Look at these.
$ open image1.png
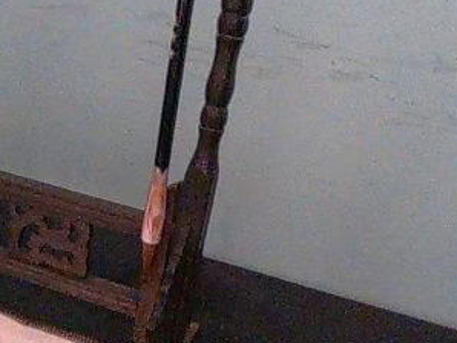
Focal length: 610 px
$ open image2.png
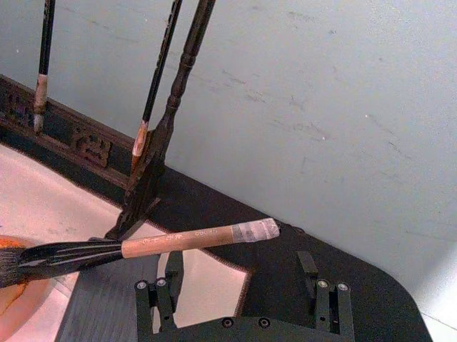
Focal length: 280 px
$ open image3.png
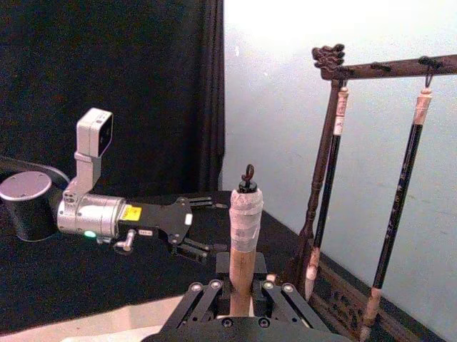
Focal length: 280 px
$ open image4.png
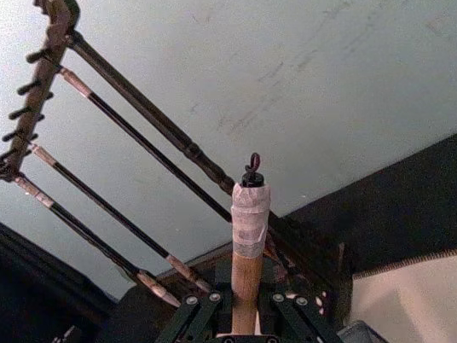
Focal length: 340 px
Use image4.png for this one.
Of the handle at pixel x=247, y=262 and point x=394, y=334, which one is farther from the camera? point x=394, y=334
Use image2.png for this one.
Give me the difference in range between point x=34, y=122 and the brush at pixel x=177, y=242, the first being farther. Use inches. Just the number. 4.2
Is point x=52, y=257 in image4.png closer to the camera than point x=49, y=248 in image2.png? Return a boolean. False
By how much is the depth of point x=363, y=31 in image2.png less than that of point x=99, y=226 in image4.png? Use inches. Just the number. 17.6
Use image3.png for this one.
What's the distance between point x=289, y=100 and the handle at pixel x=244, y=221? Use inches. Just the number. 23.6
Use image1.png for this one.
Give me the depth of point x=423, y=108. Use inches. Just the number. 16.5
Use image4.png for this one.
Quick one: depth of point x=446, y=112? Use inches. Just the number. 13.8
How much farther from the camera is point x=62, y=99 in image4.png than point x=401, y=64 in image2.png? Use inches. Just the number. 7.7
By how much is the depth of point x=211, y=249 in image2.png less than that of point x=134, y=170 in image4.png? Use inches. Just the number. 10.2
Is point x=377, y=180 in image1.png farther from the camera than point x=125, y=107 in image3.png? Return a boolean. False
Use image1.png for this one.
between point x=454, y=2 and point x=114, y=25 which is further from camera point x=114, y=25
